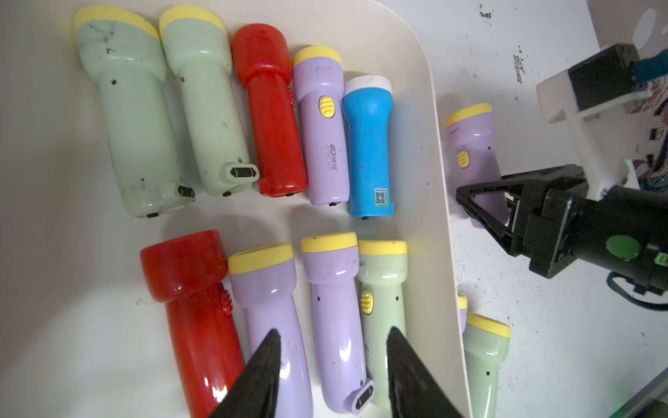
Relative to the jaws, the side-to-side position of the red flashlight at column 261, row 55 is 2.1in to the left.
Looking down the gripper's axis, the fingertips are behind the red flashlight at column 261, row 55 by 5.6in.
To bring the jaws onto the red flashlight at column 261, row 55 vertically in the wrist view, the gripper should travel 4.0in up.
